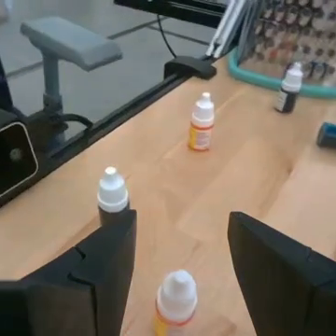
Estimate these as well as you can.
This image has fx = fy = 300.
Please report how much more distance separates the camera from the dark bottle at [111, 195] than from the orange dropper bottle at [176, 301]. Report lengths in cm. Leave out the unit. -> 4.5
In terms of distance to the camera, which is greater: the spot at [298, 54] or the spot at [281, 230]? -> spot at [298, 54]
Can you tell how far the spot at [309, 159] is from the camera in cm? Leave out the unit. -> 25.8
Find the distance between the spot at [158, 98] and the camera. Report lengths in cm. Leave out the unit. -> 32.2
